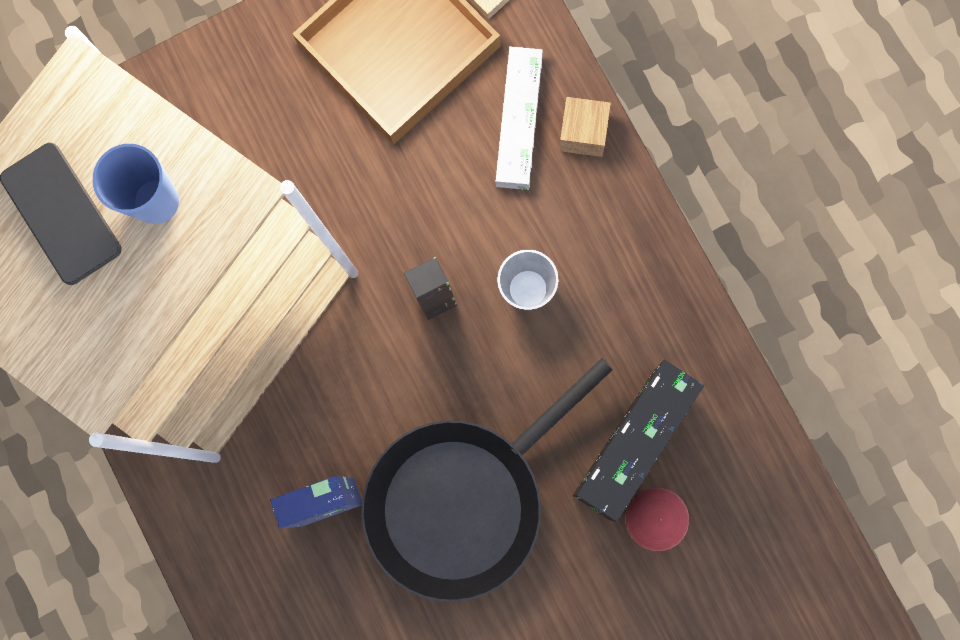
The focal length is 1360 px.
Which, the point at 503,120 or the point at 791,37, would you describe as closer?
the point at 503,120

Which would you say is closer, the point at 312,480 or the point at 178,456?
the point at 178,456

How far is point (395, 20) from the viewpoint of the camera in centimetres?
194.9

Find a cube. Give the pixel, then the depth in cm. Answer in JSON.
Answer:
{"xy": [584, 126], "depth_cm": 185.8}

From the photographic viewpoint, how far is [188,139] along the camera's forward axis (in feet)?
4.59

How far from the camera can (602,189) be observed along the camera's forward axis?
1.91 metres

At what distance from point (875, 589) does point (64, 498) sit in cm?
156.9

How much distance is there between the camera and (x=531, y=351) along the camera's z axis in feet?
6.17

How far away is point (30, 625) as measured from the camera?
102.75 inches

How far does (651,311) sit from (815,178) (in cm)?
93.3

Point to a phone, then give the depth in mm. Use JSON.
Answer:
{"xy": [60, 213], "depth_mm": 1386}

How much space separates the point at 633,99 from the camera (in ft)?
8.88

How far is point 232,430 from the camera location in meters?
1.87

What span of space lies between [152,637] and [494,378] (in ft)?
3.62

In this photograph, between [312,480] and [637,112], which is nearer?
[312,480]

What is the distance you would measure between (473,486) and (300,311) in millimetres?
341

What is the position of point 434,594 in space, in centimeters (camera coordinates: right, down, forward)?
(-6.0, 36.4, 180.3)

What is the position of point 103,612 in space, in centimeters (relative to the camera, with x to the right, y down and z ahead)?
(-72.3, 56.2, 260.8)

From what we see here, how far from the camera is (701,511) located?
184.3cm
